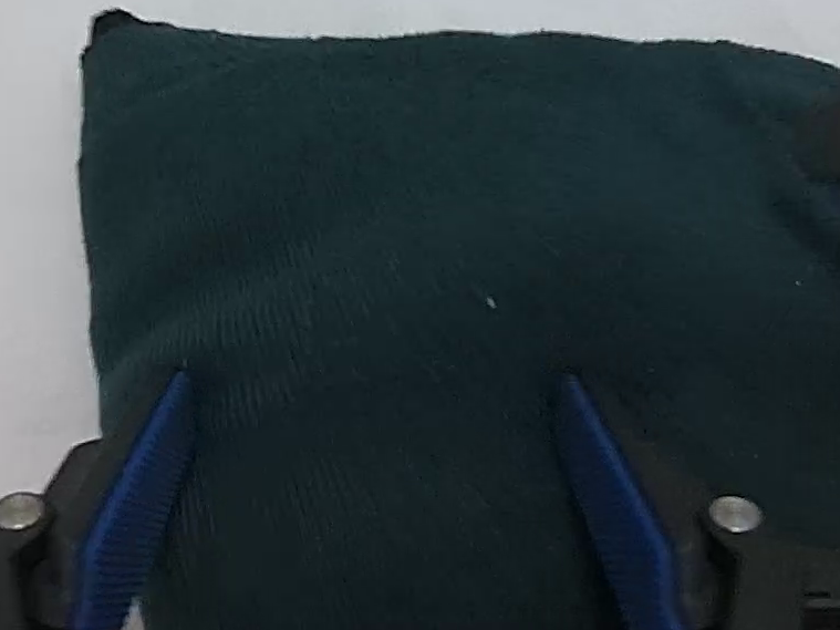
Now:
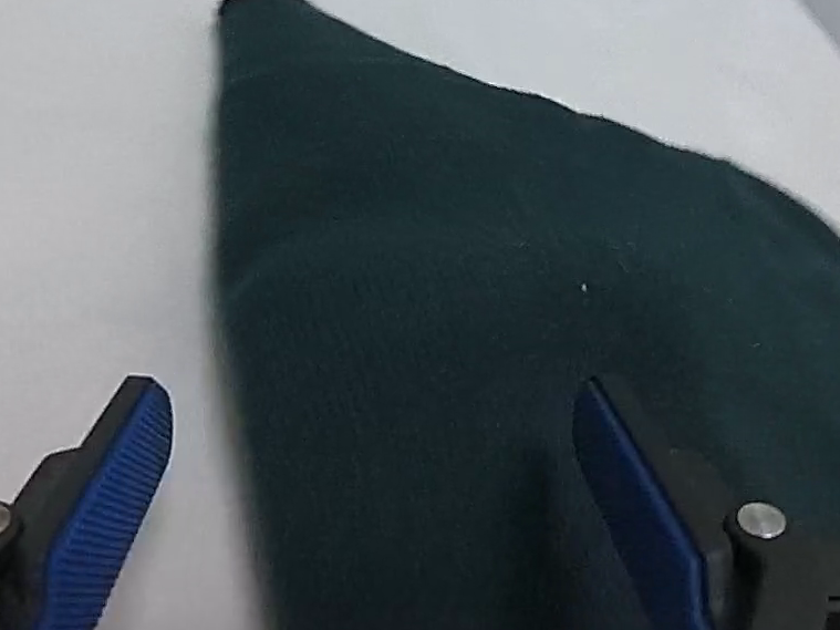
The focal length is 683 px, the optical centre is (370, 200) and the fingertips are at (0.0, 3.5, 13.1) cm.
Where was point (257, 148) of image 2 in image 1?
[116, 213]
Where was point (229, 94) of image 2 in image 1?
[86, 163]
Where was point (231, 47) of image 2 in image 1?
[87, 106]
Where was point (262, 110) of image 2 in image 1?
[123, 170]
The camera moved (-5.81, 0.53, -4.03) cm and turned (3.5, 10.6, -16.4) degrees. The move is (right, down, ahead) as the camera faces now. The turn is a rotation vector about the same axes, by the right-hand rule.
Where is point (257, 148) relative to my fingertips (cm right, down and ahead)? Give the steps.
In image 1: (116, 213)
Lens distortion: small
With the camera's turn undone = (116, 213) rotated by (-3.5, -10.6, 16.4) degrees = (-37, 159)
Shift in x = -37 - 257 = -294 px
Pixels from centre = -37 - 370 = -407 px
Depth = (focal length * move right - pixels from centre * move ahead) / shift = (683 * (-5.81) - (-407) * (-4.03)) / (-294) = (-3968.23 - 1640.21) / (-294) = -5608.44 / (-294) = 19.1 cm
Right of the camera = (x - centre x) * depth / focal length = (257 - 370) * 19.1 / 683 = -3.2 cm
Down from the camera = (y - centre y) * depth / focal length = (148 - 200) * 19.1 / 683 = -1.5 cm
From the fingertips = (right, down, depth) - fingertips = (-3.2, -1.5, 19.1) - (0.0, 3.5, 13.1) = (-3.2, -5.0, 6.0) cm
Would closing now pinch that exact spot? no
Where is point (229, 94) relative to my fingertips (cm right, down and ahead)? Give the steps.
In image 1: (86, 163)
Lens distortion: significant, but it mostly cancels in the depth
With the camera's turn undone = (86, 163) rotated by (-3.5, -10.6, 16.4) degrees = (-54, 97)
Shift in x = -54 - 229 = -283 px
Pixels from centre = -54 - 370 = -424 px
Depth = (focal length * move right - pixels from centre * move ahead) / shift = (683 * (-5.81) - (-424) * (-4.03)) / (-283) = (-3968.23 - 1708.72) / (-283) = -5676.95 / (-283) = 20.1 cm
Right of the camera: about -4.3 cm
Down from the camera: about -3.2 cm
From the fingertips = (right, down, depth) - fingertips = (-4.3, -3.2, 20.1) - (0.0, 3.5, 13.1) = (-4.3, -6.7, 7.0) cm
Would closing now pinch that exact spot? no
